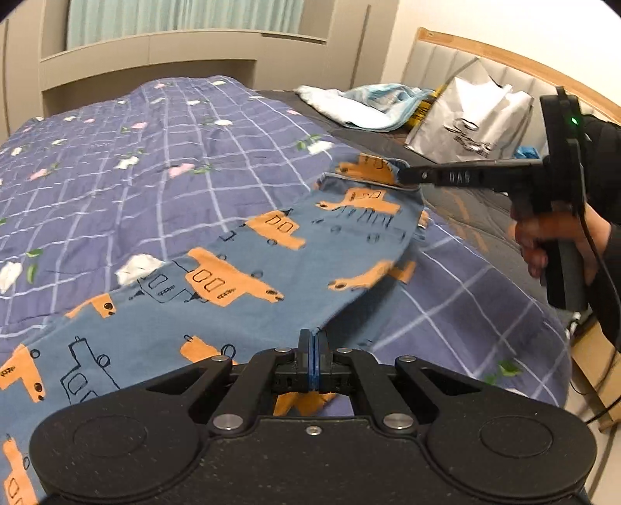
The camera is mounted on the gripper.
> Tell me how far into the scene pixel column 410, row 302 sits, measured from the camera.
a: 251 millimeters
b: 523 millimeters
a
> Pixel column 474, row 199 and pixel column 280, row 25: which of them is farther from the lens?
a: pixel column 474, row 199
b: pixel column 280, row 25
b
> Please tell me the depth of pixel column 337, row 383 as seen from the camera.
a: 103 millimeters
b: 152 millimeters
a
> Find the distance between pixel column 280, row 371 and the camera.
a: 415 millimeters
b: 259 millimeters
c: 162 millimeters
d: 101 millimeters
d
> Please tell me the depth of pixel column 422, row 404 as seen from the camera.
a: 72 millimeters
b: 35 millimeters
a
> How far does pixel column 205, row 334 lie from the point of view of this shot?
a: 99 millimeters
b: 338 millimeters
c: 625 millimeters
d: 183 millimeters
d
